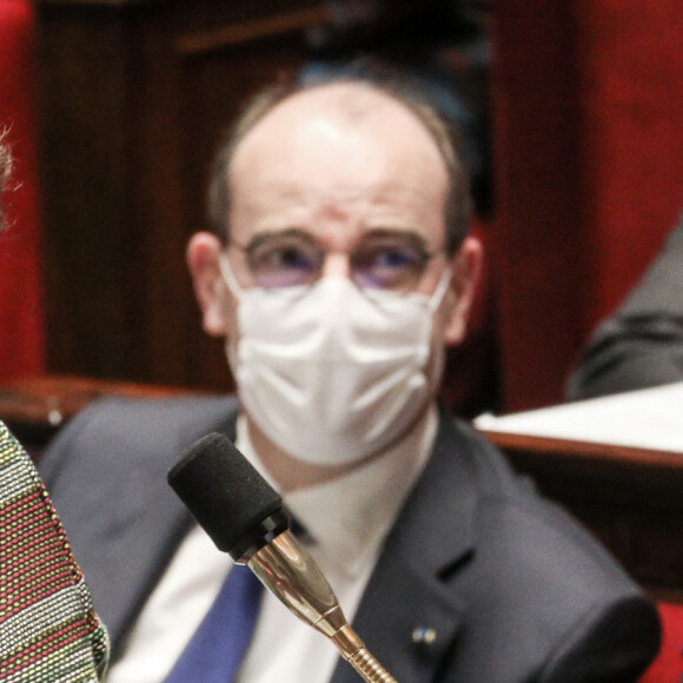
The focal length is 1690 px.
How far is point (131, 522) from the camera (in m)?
1.14
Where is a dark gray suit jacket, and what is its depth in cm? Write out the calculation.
Position in the image: (418, 577)
Endpoints: (41, 469), (658, 634)
Span in pixels = sqrt((658 - 41)**2 + (634 - 469)**2) = 639 px
Actual span ~ 39.1 cm
Depth = focal length * actual span / span in pixels = 1690 * 39.1 / 639 = 103.4 cm
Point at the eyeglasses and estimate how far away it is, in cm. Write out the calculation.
Position in the image: (364, 260)
Endpoints: (230, 244), (442, 251)
Span in pixels = sqrt((442 - 230)**2 + (251 - 244)**2) = 212 px
Actual span ~ 13.7 cm
Depth = focal length * actual span / span in pixels = 1690 * 13.7 / 212 = 109.2 cm
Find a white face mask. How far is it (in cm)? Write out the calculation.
Position in the image: (335, 364)
Endpoints: (229, 359), (441, 371)
Span in pixels = sqrt((441 - 229)**2 + (371 - 359)**2) = 212 px
Actual span ~ 13.7 cm
Depth = focal length * actual span / span in pixels = 1690 * 13.7 / 212 = 109.2 cm
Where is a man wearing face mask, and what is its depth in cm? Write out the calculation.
Position in the image: (345, 430)
Endpoints: (256, 100), (416, 680)
Span in pixels = sqrt((416 - 256)**2 + (680 - 100)**2) = 602 px
Actual span ~ 38.6 cm
Depth = focal length * actual span / span in pixels = 1690 * 38.6 / 602 = 108.4 cm
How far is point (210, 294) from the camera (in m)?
1.17
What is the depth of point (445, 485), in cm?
108.1
